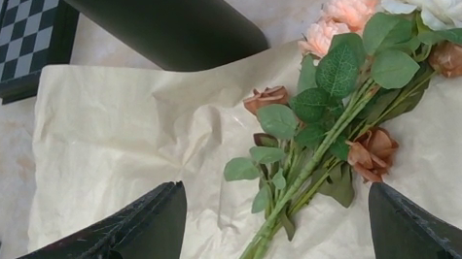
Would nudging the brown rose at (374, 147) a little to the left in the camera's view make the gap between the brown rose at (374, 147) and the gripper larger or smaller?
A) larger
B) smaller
B)
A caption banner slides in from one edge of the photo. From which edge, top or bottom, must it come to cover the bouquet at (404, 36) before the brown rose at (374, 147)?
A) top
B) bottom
A)
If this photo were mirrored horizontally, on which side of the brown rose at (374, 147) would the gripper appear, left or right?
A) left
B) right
B)
